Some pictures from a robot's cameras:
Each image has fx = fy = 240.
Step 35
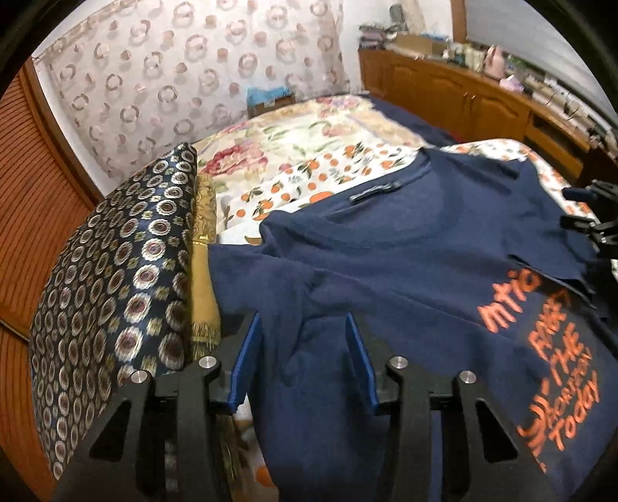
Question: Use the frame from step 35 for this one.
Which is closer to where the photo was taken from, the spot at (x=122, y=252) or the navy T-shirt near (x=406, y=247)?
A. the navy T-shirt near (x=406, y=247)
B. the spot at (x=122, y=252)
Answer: B

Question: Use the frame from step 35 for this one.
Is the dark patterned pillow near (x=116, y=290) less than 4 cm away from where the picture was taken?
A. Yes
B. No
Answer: B

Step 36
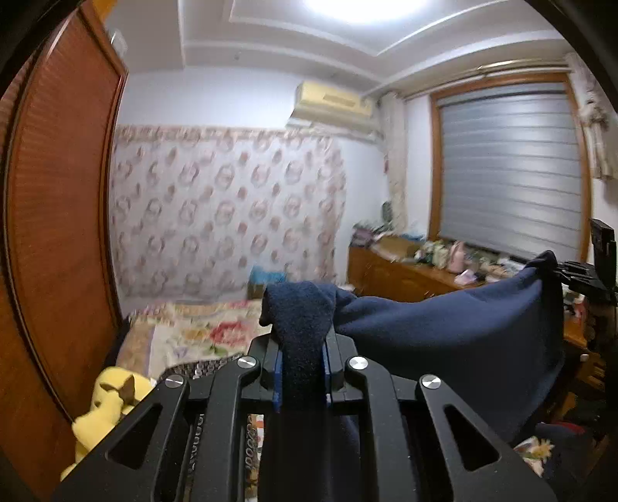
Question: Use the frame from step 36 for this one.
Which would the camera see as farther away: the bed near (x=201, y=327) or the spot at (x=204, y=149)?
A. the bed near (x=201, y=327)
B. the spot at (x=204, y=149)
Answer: B

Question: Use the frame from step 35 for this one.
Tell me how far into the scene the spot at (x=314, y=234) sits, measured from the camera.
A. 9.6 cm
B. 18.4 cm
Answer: B

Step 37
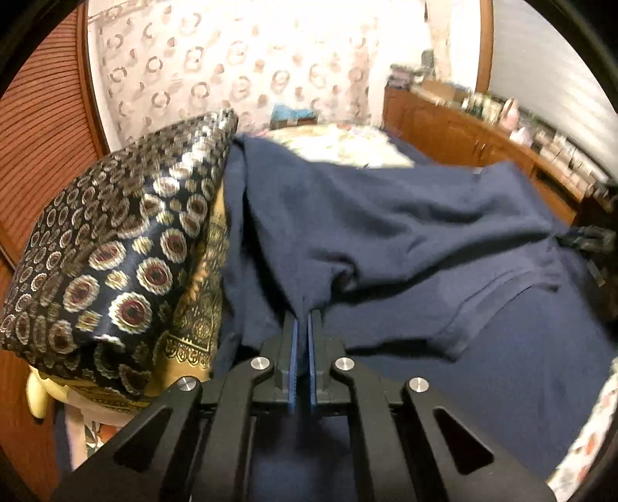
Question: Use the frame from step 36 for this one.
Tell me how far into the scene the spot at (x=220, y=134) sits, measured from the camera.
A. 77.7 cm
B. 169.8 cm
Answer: B

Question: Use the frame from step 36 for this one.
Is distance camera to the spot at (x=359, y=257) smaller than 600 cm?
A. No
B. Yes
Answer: B

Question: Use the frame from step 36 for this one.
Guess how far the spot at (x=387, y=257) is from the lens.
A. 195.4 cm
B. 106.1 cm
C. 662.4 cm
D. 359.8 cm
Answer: A

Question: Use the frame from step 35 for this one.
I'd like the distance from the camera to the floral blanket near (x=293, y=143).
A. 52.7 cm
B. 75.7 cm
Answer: B

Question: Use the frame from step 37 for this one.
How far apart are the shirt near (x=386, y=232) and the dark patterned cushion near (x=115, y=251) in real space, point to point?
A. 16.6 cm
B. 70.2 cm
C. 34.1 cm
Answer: A

